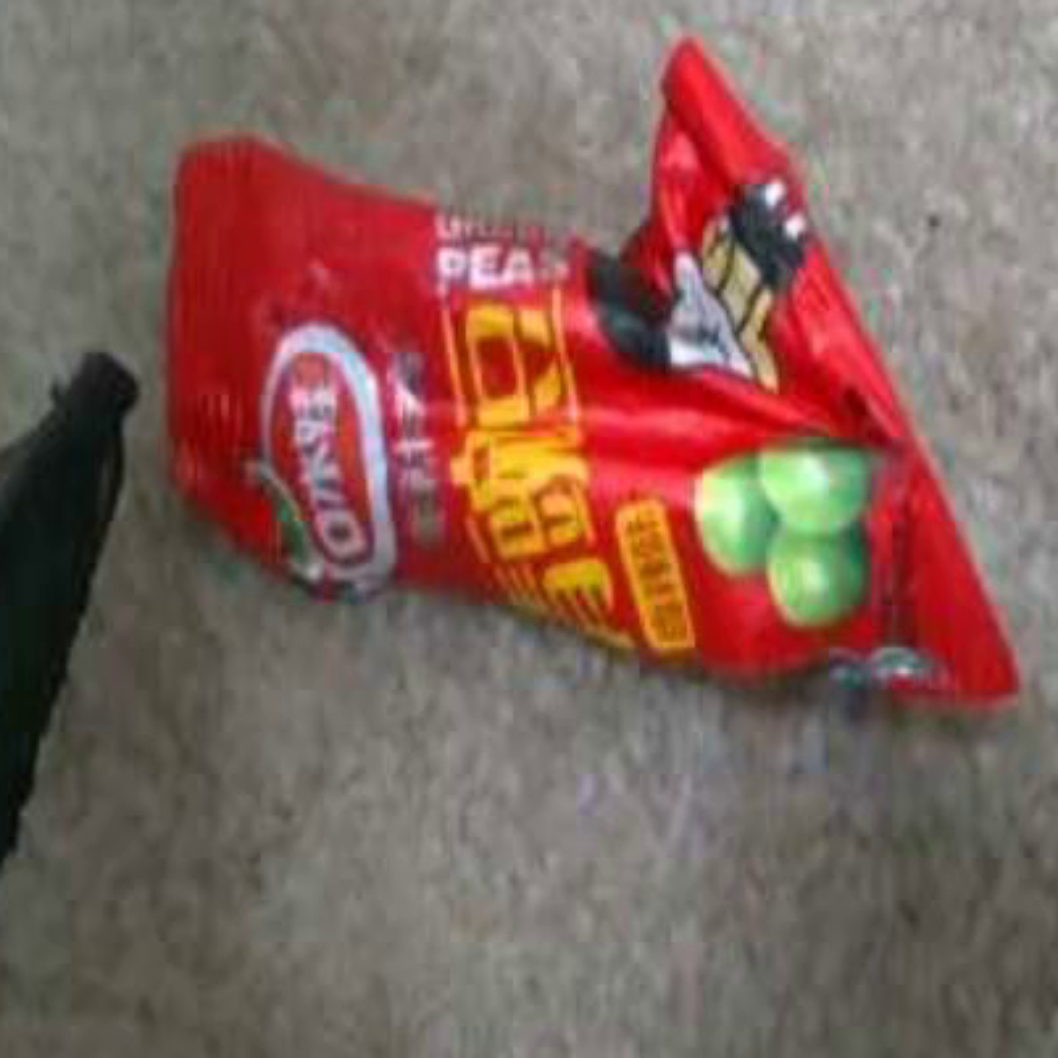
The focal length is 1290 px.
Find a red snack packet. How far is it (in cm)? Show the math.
Pixel: (651, 448)
Opposite edges: (195, 504), (881, 363)
Apparent span = sqrt((881 - 195)^2 + (504 - 363)^2) = 700 px
Physical span ≈ 6.4 cm
Depth = focal length * physical span / apparent span = 1290 * 6.4 / 700 = 11.8 cm
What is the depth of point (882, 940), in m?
0.123
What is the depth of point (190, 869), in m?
0.121
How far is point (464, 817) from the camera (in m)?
0.124
